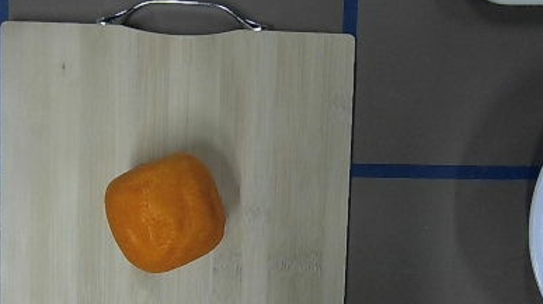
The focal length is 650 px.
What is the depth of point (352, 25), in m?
0.460
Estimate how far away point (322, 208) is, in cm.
46.2
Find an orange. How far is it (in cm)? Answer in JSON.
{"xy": [164, 213], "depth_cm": 38.8}
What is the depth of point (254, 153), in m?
0.458
